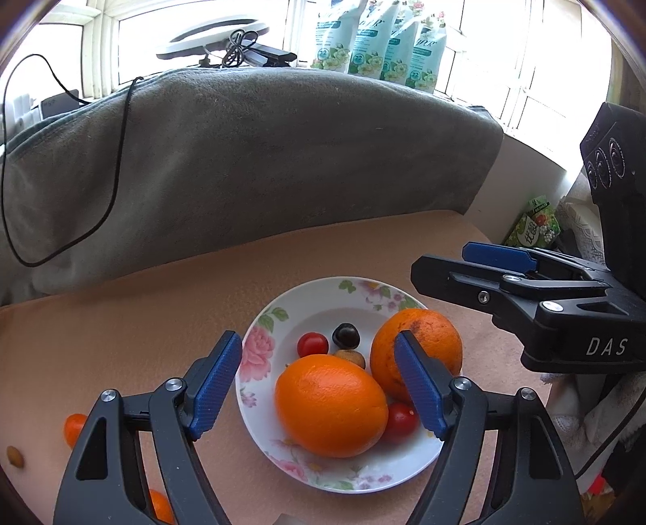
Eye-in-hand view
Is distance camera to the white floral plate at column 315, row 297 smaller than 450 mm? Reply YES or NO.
YES
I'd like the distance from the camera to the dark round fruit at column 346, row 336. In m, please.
0.20 m or so.
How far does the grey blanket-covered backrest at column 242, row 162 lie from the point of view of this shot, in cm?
Maybe 19 cm.
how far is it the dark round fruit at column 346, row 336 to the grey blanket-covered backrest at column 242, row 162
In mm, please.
169 mm
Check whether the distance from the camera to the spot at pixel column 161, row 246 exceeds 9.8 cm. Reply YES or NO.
YES
